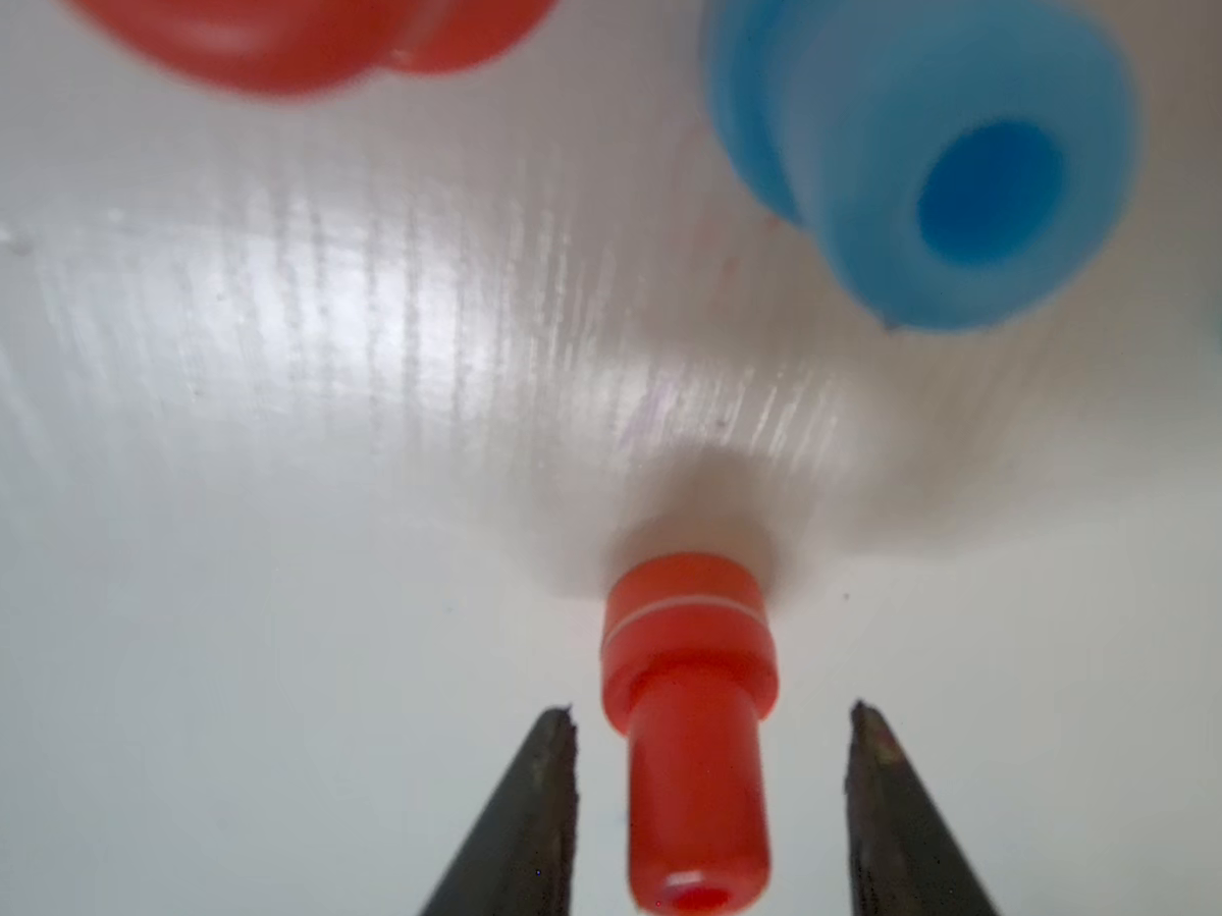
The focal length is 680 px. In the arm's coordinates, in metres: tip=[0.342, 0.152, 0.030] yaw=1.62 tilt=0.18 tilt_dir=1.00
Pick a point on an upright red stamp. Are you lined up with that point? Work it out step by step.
Upright red stamp: at (687, 637)
Where the gripper would land: (715, 757)
Error right in the picture ~ -0.003 m
Error up in the picture ~ 0.013 m
Picture right, in the arm's axes = (cos(yaw), sin(yaw)) = (cos(1.62), sin(1.62)) = (-0.049, 0.999)
Picture up, in the arm's axes = (-sin(yaw), cos(yaw)) = (-0.999, -0.049)
Move = error right * picture right + error up * picture up = -0.003 * (-0.049, 0.999) + 0.013 * (-0.999, -0.049) = (-0.013, -0.004) m
Goal = tip + move = (0.342, 0.152) + (-0.013, -0.004) = (0.329, 0.148) m
Distance to move = sqrt((-0.013)**2 + (-0.004)**2) = 0.014 m
Lined up (within 0.02 m)? 0.014 < 0.02, so yes
